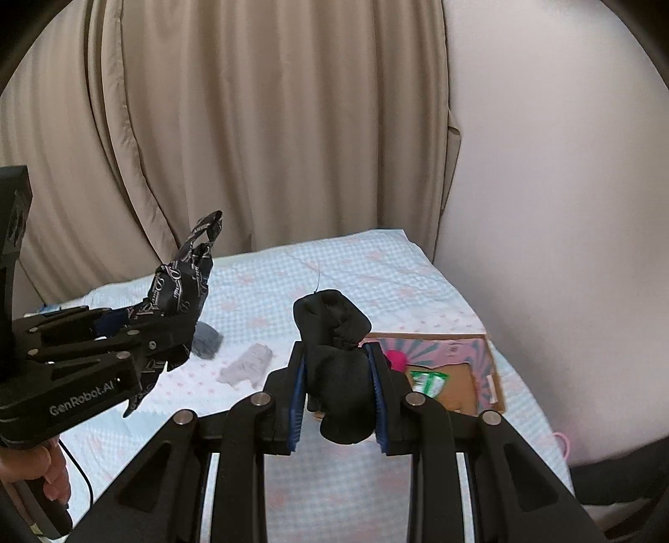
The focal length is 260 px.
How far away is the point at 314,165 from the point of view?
767mm

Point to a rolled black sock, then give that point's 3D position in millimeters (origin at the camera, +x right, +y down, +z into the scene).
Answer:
(335, 334), at (0, 24, 121)

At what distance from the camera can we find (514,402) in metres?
0.403

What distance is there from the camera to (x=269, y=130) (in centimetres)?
67.7

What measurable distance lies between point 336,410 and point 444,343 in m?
0.410

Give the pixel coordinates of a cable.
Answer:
(80, 468)

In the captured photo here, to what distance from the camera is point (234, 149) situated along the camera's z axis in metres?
0.725

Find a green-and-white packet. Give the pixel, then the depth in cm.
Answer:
(429,382), 42.2 cm

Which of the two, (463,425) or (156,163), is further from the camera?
(156,163)

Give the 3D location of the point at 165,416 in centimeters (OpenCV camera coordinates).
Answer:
(-37.3, 29.1, 42.4)

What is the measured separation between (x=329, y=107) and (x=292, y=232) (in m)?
0.478

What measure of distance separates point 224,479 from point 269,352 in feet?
1.775

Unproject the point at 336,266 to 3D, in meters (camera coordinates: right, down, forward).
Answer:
(0.005, -0.054, 0.749)

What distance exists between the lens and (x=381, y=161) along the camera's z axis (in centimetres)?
83.0

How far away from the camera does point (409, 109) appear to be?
69.4 centimetres

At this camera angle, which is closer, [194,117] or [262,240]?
[194,117]

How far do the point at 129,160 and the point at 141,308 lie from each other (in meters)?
0.802

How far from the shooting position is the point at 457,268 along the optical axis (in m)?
0.872

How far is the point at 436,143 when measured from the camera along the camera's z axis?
0.735m

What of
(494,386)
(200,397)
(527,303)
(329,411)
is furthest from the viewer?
(527,303)
